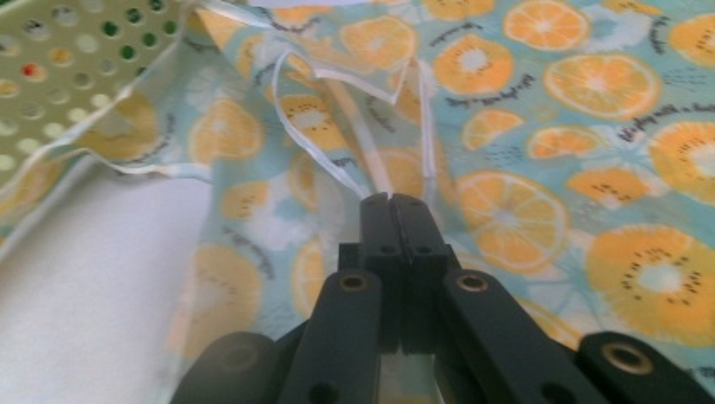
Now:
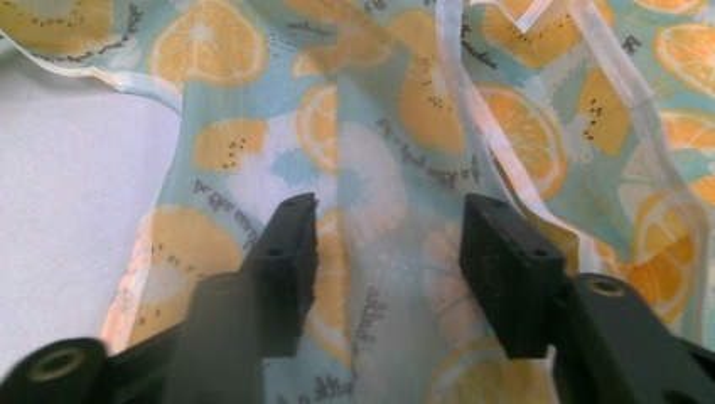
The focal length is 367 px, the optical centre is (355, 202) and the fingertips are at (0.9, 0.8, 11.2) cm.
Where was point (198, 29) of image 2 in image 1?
[216, 123]
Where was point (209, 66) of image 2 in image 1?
[227, 147]
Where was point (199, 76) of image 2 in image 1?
[221, 155]
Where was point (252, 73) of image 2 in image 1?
[255, 149]
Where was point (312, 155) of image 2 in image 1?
[301, 200]
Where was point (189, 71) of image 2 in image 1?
[214, 153]
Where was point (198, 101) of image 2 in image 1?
[221, 173]
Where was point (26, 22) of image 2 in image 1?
[102, 141]
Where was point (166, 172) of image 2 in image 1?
[203, 222]
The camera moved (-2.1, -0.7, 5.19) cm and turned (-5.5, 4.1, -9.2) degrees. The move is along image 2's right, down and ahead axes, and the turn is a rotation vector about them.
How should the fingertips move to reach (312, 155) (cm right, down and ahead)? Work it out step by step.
In image 1: (301, 200)
Lens distortion: small
With the camera's turn undone = (301, 200) rotated by (5.5, -4.1, 9.2) degrees = (277, 154)
Shift in x = 277 - 312 = -35 px
Pixels from centre = 277 - 355 = -78 px
Depth = (focal length · move right - pixels from centre · move ahead) / shift = (367 · (-2.1) - (-78) · 5.19) / (-35) = (-770.7 - (-404.82)) / (-35) = -365.88 / (-35) = 10.5 cm
Right of the camera = (x - centre x) · depth / focal length = (312 - 355) · 10.5 / 367 = -1.2 cm
Down from the camera = (y - centre y) · depth / focal length = (155 - 202) · 10.5 / 367 = -1.3 cm
From the fingertips = (right, down, depth) - fingertips = (-1.2, -1.3, 10.5) - (0.9, 0.8, 11.2) = (-2.1, -2.1, -0.7) cm
Between the fingers? no
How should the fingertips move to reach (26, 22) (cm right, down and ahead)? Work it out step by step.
In image 1: (102, 141)
Lens distortion: small
With the camera's turn undone = (102, 141) rotated by (5.5, -4.1, 9.2) degrees = (71, 54)
Shift in x = 71 - 26 = 45 px
Pixels from centre = 71 - 355 = -284 px
Depth = (focal length · move right - pixels from centre · move ahead) / shift = (367 · (-2.1) - (-284) · 5.19) / 45 = (-770.7 - (-1473.96)) / 45 = 703.26 / 45 = 15.6 cm
Right of the camera = (x - centre x) · depth / focal length = (26 - 355) · 15.6 / 367 = -14.0 cm
Down from the camera = (y - centre y) · depth / focal length = (22 - 202) · 15.6 / 367 = -7.7 cm
From the fingertips = (right, down, depth) - fingertips = (-14.0, -7.7, 15.6) - (0.9, 0.8, 11.2) = (-14.9, -8.5, 4.4) cm
Between the fingers? no
